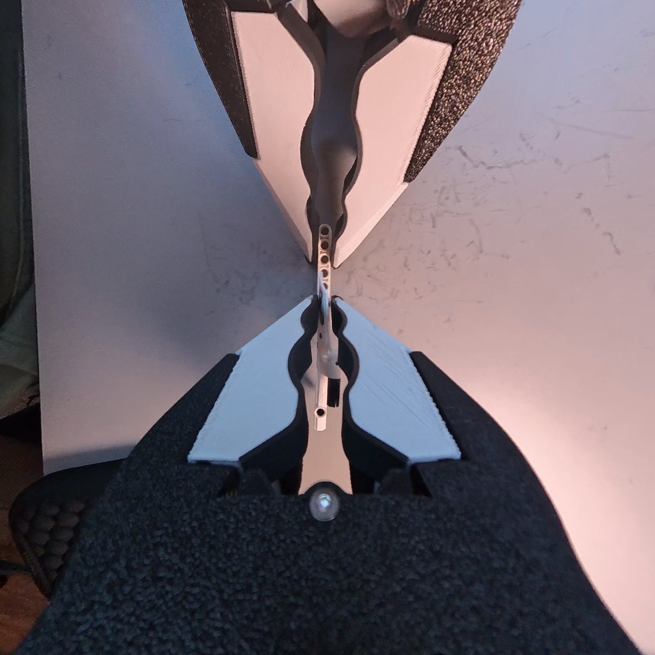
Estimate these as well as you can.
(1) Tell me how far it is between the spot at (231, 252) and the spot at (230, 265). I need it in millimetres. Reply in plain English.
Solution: Measured in 3D, the distance from the spot at (231, 252) to the spot at (230, 265) is 8 mm.
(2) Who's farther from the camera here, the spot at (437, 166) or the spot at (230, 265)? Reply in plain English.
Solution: Between the spot at (437, 166) and the spot at (230, 265), the more distant from the lens is the spot at (230, 265).
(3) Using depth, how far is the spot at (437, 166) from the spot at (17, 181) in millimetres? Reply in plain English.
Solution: The vector from the spot at (437, 166) to the spot at (17, 181) has a length of 264 mm.
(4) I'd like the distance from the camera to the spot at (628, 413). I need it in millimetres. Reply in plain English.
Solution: The camera is separated from the spot at (628, 413) by 167 mm.
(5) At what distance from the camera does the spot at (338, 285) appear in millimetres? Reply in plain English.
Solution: From where the picture was taken, the spot at (338, 285) is about 172 mm away.
